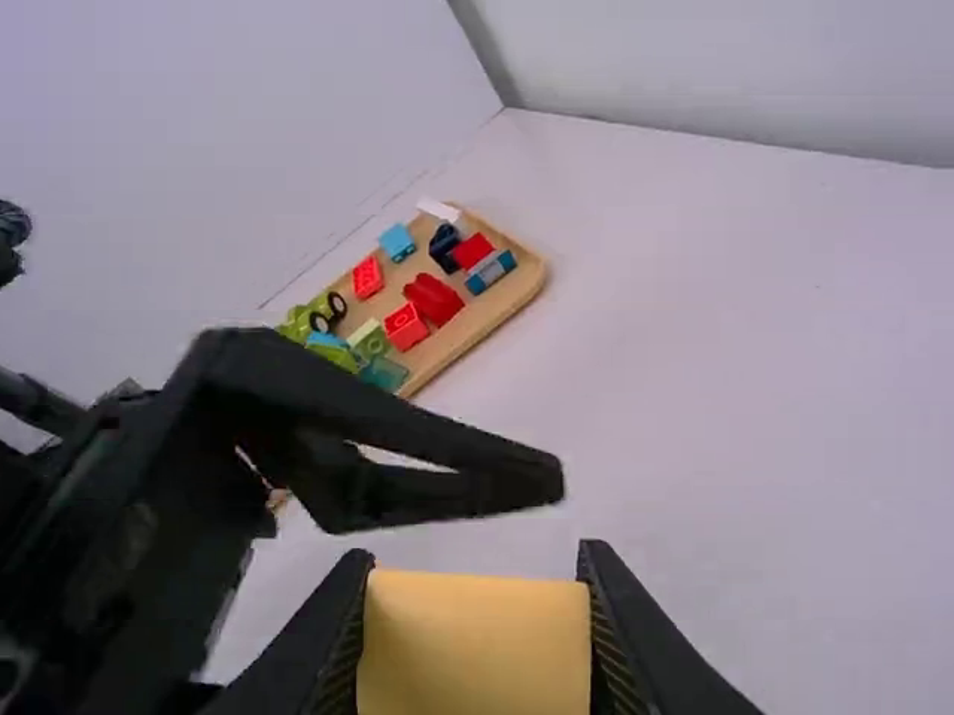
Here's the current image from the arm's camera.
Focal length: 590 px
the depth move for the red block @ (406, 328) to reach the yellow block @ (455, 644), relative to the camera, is closer
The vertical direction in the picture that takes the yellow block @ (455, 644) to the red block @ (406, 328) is up.
